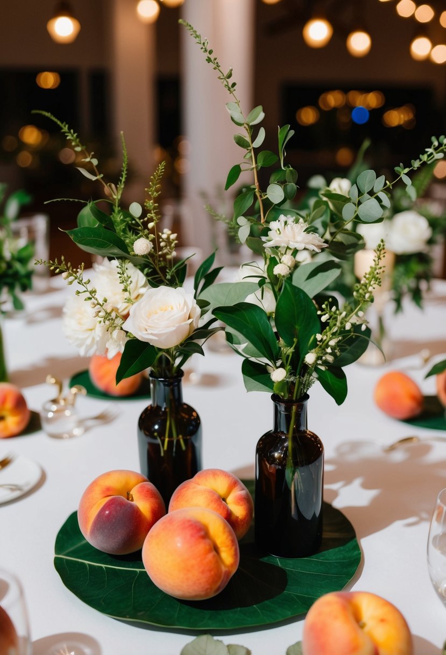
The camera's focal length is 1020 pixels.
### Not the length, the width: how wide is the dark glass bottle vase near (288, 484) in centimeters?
5.8

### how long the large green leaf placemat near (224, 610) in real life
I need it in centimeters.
24.7

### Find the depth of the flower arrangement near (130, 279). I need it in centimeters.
89.6

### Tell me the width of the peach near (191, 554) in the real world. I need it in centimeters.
7.3

